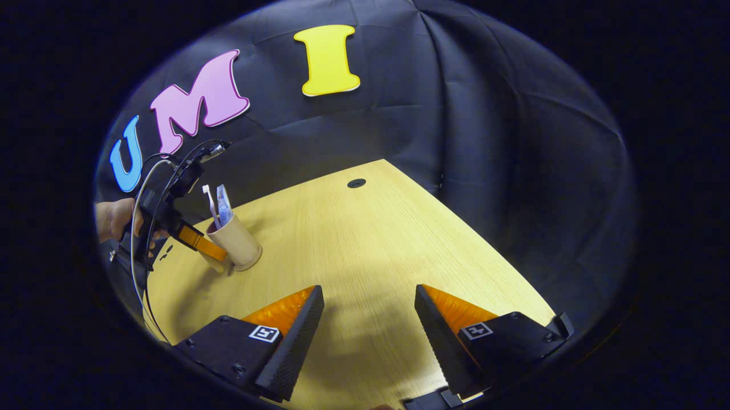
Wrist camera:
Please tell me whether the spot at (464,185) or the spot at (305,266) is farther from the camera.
spot at (464,185)
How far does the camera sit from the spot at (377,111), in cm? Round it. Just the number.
49
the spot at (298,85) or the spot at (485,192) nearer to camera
spot at (298,85)
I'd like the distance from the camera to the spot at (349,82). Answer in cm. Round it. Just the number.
40
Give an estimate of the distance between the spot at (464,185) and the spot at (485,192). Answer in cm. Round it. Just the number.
8
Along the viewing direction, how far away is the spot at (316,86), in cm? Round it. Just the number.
38
